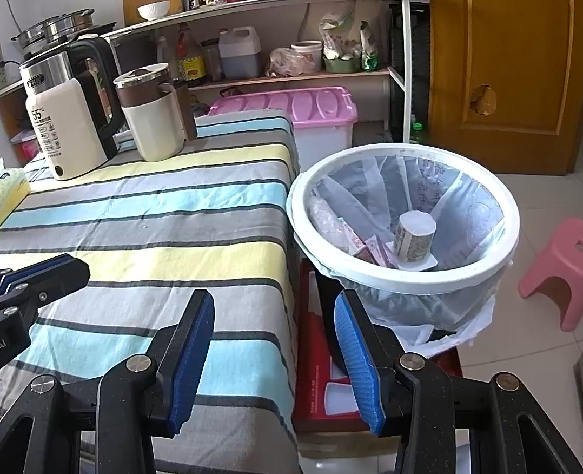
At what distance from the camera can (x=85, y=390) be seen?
0.07 m

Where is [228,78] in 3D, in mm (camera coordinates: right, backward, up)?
(-259, -1264, 661)

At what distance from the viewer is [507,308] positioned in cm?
76.2

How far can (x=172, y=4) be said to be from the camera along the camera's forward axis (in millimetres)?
1100

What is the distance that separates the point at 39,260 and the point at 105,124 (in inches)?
10.87

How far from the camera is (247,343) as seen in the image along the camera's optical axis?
0.741 feet

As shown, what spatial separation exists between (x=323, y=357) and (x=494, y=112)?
45.88 inches

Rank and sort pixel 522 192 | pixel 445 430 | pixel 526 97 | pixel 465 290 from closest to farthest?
1. pixel 445 430
2. pixel 465 290
3. pixel 526 97
4. pixel 522 192

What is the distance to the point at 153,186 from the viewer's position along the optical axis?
0.41m

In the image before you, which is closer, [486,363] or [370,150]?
[370,150]

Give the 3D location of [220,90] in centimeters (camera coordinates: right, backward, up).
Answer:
(-30.2, -132.2, 63.4)

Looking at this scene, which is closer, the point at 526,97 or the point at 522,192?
the point at 526,97

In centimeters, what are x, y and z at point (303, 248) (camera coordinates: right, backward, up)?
(1.1, -30.8, -1.0)

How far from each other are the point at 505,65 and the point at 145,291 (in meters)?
1.34

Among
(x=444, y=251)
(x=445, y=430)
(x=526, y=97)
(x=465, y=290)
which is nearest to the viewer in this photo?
(x=445, y=430)

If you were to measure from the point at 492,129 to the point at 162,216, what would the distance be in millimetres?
1290

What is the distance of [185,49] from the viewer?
3.787ft

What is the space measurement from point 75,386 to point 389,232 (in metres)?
0.45

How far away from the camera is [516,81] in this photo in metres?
0.97

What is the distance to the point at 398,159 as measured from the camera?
0.42 metres

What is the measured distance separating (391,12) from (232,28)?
2.237 feet

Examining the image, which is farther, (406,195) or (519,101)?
(519,101)

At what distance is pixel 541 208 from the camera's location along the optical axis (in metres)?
1.05
